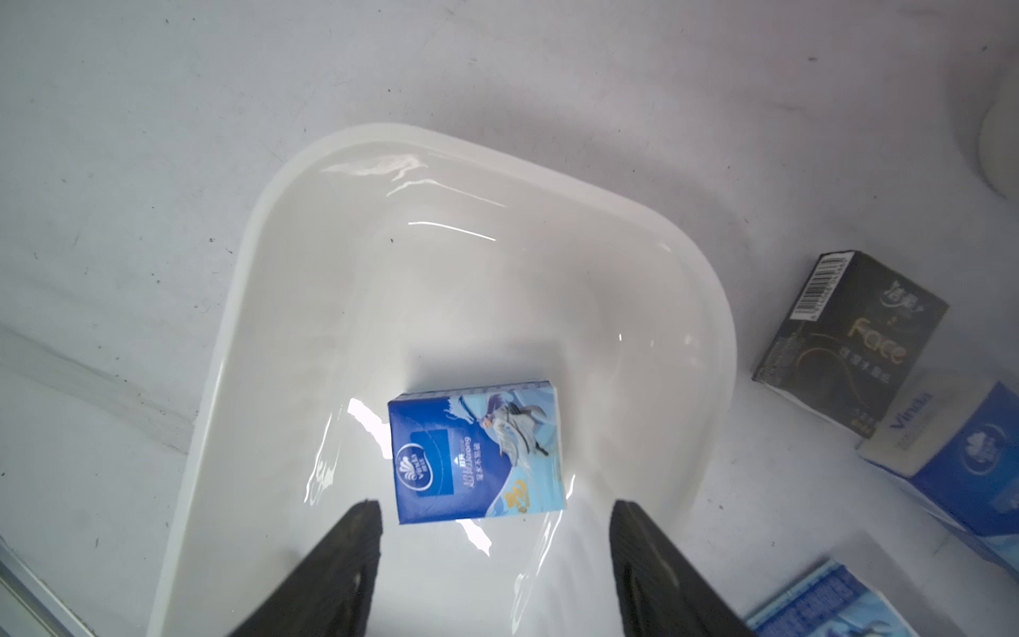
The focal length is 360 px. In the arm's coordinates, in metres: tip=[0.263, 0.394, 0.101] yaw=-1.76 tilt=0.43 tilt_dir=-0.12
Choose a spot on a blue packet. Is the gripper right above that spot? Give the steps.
Blue packet: at (477, 452)
Where the gripper would land: (502, 450)
Gap right in the picture ≈ -0.010 m
Gap up in the picture ≈ 0.000 m
Picture right, in the arm's axes = (cos(yaw), sin(yaw)) = (cos(-1.76), sin(-1.76)) = (-0.188, -0.982)
Picture up, in the arm's axes = (-sin(yaw), cos(yaw)) = (0.982, -0.188)
Move = gap right × picture right + gap up × picture up = -0.010 × (-0.188, -0.982) + 0.000 × (0.982, -0.188) = (0.002, 0.010) m
Goal = tip + move = (0.263, 0.394) + (0.002, 0.010) = (0.265, 0.404) m
Length of the move = √(0.002² + 0.010²) = 0.010 m
Lined up (within 0.02 m)? 0.010 < 0.02, so yes
